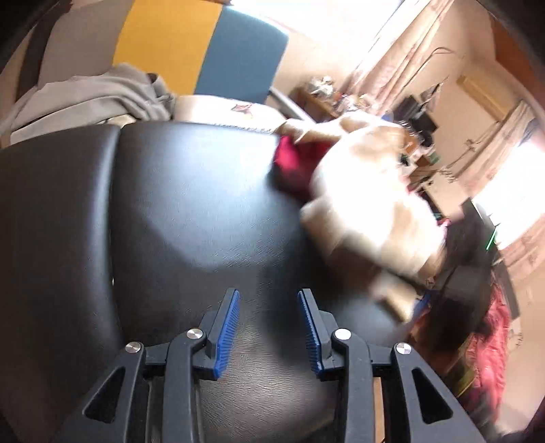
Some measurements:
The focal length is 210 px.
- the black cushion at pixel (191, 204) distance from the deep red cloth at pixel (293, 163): 21.2 cm
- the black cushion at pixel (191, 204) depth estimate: 24.9 cm
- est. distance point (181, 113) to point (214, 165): 45.1 cm
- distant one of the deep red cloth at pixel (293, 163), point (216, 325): the deep red cloth at pixel (293, 163)
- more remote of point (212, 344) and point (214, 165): point (214, 165)
